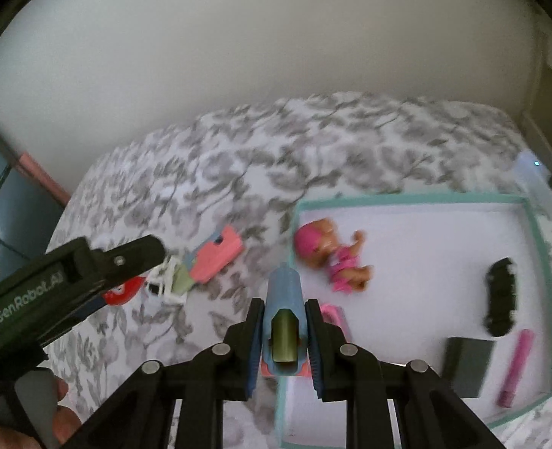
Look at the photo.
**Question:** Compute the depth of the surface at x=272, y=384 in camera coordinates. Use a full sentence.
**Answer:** The range from the camera to the surface at x=272, y=384 is 17.9 cm.

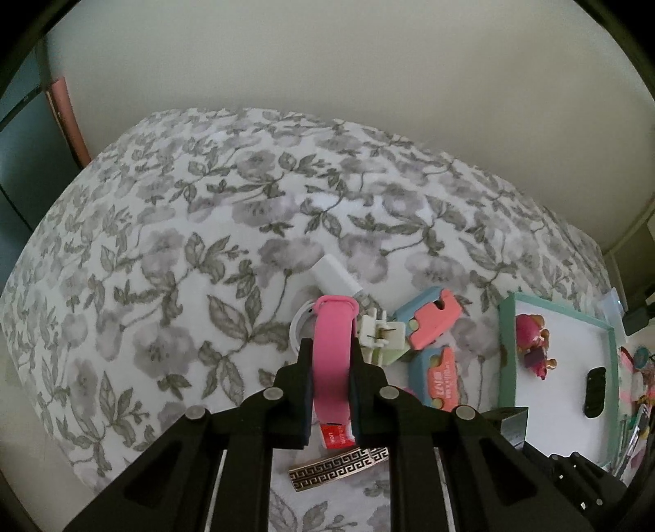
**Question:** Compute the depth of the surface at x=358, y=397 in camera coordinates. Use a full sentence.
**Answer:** The range from the camera to the surface at x=358, y=397 is 8.1 cm.

